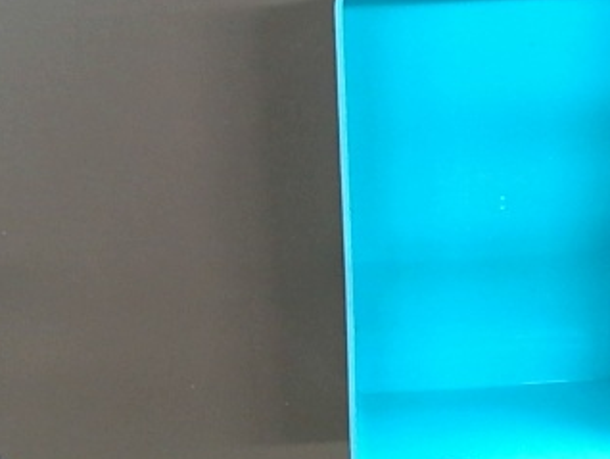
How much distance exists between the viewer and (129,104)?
50.1cm

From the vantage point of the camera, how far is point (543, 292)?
0.559m

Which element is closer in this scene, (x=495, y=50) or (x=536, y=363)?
(x=495, y=50)

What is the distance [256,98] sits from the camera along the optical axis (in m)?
0.504

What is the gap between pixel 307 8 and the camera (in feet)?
1.600

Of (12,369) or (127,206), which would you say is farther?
(12,369)

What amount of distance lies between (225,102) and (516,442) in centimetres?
30.3

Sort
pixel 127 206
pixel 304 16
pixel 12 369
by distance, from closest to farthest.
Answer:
pixel 304 16, pixel 127 206, pixel 12 369

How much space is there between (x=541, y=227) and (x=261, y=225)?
0.202m

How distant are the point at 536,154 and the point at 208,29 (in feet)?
0.798

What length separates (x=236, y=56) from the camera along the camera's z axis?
49.5cm

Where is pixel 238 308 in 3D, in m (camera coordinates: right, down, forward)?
(-0.050, 0.058, 0.551)

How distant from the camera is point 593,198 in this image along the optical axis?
538 millimetres

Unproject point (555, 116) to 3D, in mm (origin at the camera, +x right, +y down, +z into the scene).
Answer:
(173, -79, 518)

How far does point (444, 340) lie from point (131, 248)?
0.243 metres

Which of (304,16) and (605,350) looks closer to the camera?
(304,16)

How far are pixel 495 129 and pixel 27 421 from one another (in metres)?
0.415

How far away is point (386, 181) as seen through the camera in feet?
1.729

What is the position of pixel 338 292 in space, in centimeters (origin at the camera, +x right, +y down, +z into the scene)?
(2.4, 4.6, 55.1)

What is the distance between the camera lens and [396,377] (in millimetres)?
575

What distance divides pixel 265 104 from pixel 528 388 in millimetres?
294

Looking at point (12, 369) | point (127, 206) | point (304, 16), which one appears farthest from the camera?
point (12, 369)

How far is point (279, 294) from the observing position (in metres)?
0.549
